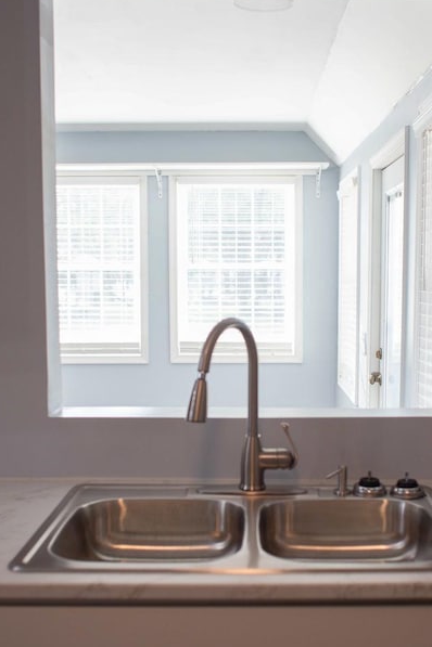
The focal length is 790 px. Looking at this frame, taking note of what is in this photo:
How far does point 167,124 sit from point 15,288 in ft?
12.6

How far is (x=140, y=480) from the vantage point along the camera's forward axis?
1.87 meters

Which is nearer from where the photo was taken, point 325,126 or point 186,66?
point 186,66

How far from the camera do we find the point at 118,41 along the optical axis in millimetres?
3574

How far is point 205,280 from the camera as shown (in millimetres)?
5691

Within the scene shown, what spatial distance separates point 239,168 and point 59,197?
129cm

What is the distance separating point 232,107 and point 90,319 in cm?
184

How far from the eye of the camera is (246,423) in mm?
1870

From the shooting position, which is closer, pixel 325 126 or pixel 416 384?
pixel 416 384

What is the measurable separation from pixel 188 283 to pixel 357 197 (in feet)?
5.20

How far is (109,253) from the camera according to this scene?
5723 millimetres

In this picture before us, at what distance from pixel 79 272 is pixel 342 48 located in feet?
9.89

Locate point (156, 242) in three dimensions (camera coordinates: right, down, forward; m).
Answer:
(-0.42, -0.58, 5.68)

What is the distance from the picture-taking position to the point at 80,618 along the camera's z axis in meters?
1.30

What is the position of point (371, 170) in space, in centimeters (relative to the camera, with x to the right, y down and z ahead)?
(80, -78, 403)

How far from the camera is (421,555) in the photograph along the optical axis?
156 centimetres

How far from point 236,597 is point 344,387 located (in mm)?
3956

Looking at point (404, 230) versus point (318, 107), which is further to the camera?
point (318, 107)

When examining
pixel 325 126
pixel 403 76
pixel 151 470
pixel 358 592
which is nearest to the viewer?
pixel 358 592

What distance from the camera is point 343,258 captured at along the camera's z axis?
5.28 meters

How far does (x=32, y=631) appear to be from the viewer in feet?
4.27

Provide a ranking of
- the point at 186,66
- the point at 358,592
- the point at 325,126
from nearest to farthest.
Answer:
the point at 358,592 < the point at 186,66 < the point at 325,126

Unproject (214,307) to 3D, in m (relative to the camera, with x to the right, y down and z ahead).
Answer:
(-0.01, -0.12, 5.70)
